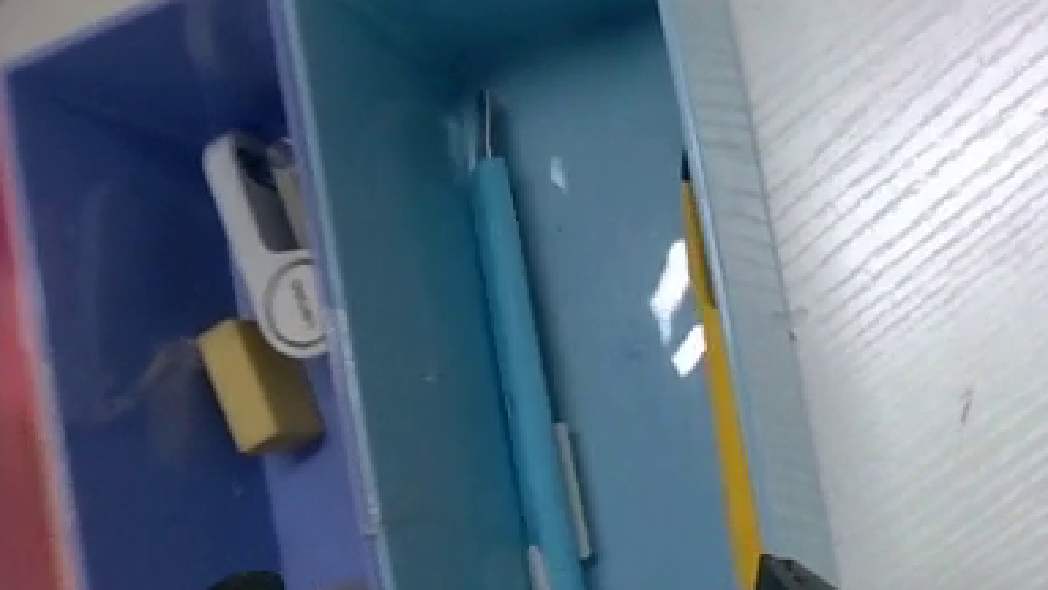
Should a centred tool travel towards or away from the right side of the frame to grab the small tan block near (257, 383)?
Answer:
Away from
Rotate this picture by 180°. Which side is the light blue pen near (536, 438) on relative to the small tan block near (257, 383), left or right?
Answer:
Left
